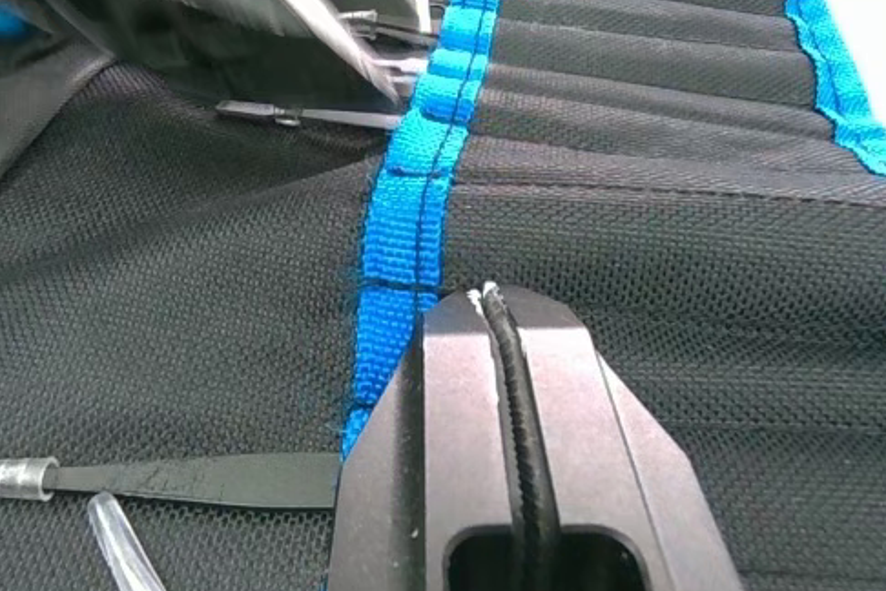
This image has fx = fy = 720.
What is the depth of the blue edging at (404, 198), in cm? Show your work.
Actual size ~ 1.2 cm
Edges: (373, 192), (446, 207)
Size in pixels = sqrt((446 - 373)**2 + (207 - 192)**2) = 75 px
Depth = focal length * actual size / size in pixels = 720 * 1.2 / 75 = 11.5 cm
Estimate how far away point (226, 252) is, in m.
0.117
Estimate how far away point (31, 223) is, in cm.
12.6
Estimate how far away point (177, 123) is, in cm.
13.7
